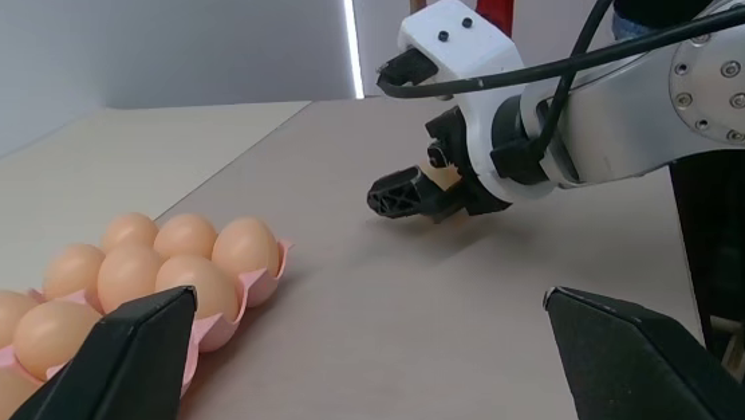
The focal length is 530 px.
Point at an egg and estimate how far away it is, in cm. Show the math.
Location: (181, 270)
Endpoints: (165, 263), (237, 313)
Size in the image = √((237 - 165)² + (313 - 263)²) = 88 px
True size ≈ 4.4 cm
Distance from the camera = focal length × true size / size in the image = 530 × 4.4 / 88 = 26.5 cm
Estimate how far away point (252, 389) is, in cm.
25.5
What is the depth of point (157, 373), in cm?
8.1
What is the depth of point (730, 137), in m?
0.20
